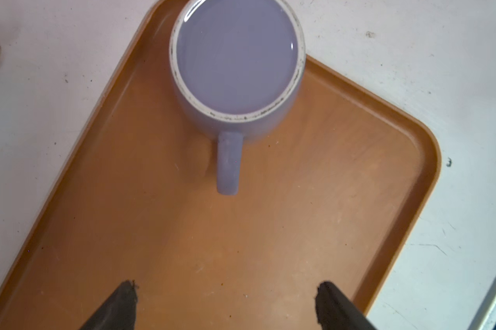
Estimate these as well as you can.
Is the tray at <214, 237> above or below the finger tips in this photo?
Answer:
Above
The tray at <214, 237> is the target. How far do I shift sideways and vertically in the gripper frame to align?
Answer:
9 millimeters to the left, 74 millimeters down
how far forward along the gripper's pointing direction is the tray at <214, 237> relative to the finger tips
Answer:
Approximately 106 millimeters
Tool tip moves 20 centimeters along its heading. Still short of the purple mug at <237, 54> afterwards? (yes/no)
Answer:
No
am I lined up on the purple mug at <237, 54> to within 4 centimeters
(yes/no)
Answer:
No
